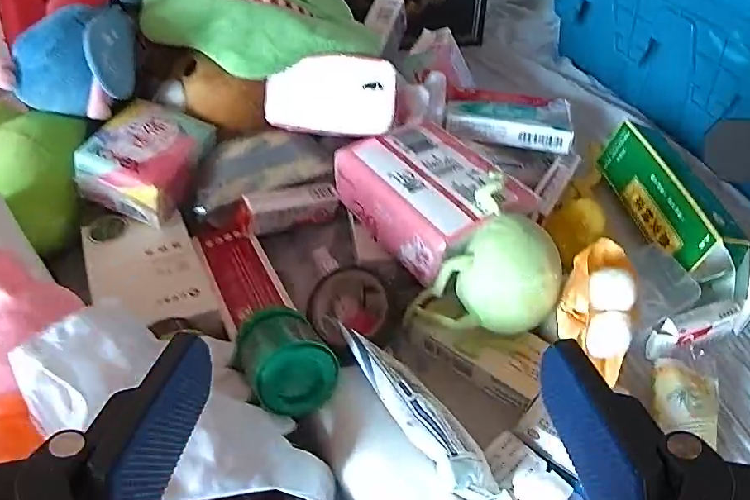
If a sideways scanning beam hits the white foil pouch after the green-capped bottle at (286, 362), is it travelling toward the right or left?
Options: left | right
right
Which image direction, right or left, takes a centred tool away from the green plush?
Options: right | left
right
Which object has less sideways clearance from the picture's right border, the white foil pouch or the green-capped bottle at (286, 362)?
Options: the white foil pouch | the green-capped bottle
the white foil pouch
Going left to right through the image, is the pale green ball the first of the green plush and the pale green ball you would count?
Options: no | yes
no
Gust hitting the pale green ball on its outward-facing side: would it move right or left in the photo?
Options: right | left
left
